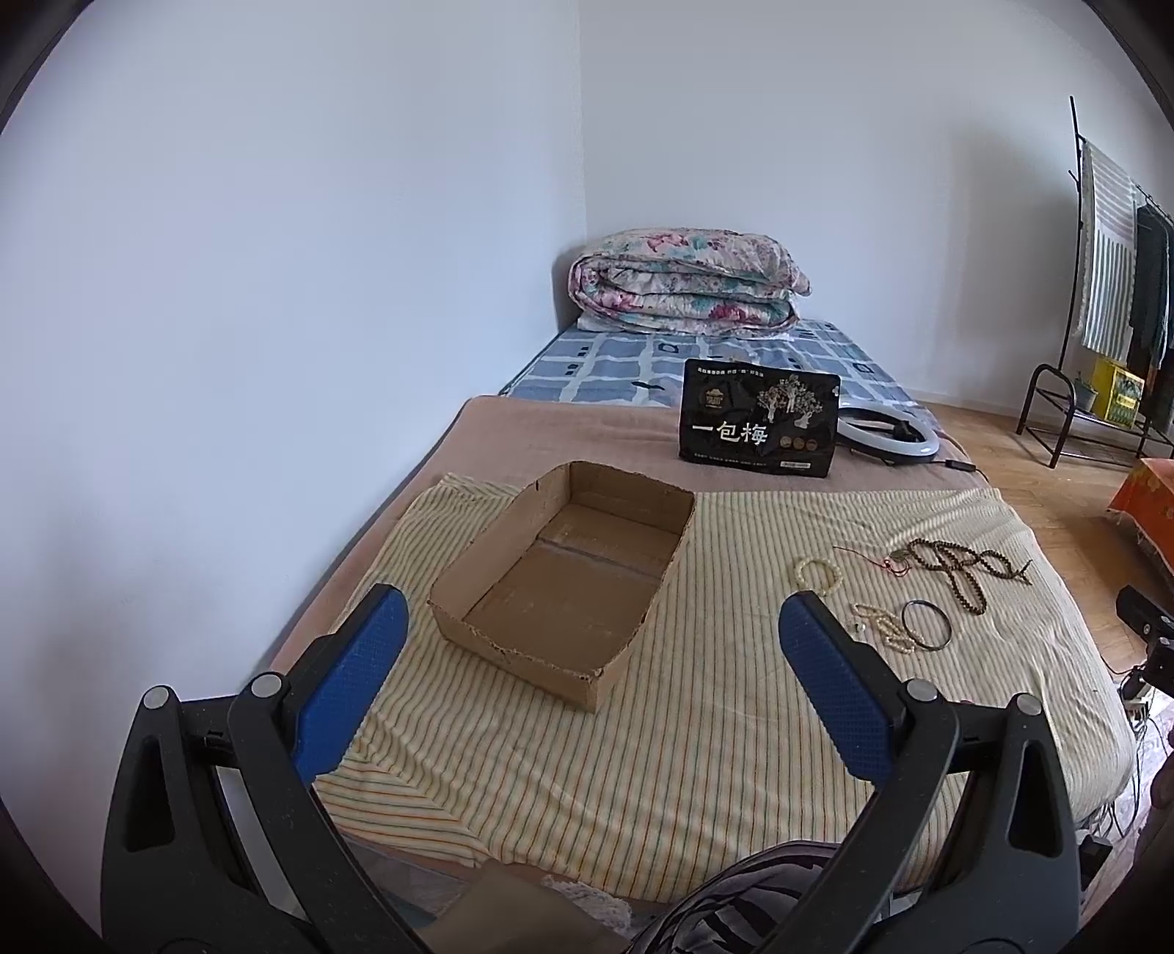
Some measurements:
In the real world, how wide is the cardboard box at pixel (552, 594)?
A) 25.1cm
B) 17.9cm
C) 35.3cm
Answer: B)
